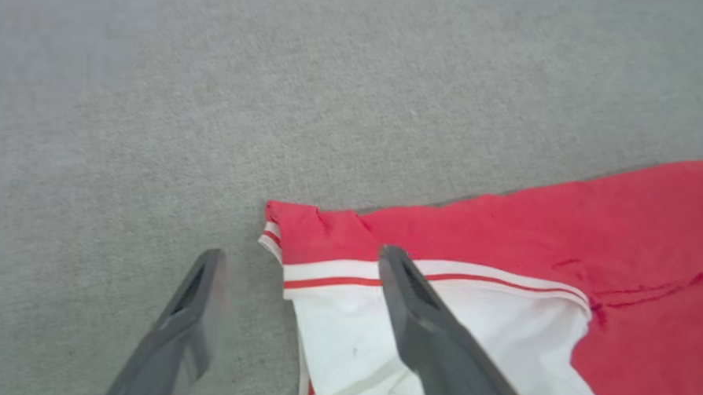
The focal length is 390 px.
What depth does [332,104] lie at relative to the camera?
27.9cm

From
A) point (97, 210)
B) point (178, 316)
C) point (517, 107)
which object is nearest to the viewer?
point (178, 316)

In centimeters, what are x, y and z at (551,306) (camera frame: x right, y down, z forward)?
(11.2, 6.2, 22.9)

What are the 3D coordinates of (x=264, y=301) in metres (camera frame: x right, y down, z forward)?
(-0.053, 0.061, 0.218)

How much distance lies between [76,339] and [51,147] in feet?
0.429

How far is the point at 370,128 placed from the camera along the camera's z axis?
27.7 centimetres

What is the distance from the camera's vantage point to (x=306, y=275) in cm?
20.0

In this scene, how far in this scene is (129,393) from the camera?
2.25 inches

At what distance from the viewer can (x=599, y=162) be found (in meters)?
0.293

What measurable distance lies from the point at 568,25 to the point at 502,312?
0.271 meters

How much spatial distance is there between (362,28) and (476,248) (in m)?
0.196

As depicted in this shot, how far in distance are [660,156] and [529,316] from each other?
0.610 ft

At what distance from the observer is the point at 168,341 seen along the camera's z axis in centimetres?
6.8

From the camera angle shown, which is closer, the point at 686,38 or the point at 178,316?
the point at 178,316

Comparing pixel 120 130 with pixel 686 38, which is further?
pixel 686 38

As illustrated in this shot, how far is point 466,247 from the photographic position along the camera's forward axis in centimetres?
24.7

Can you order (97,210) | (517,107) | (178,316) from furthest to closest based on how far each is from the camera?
(517,107) > (97,210) > (178,316)

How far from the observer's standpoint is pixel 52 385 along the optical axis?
17.9 centimetres

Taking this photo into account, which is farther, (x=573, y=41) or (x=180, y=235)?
(x=573, y=41)

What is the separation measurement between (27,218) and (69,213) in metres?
0.026

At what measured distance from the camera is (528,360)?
0.215 metres

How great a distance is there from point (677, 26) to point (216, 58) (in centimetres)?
43.7

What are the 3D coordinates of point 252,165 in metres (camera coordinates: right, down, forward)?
(-0.068, -0.022, 0.249)
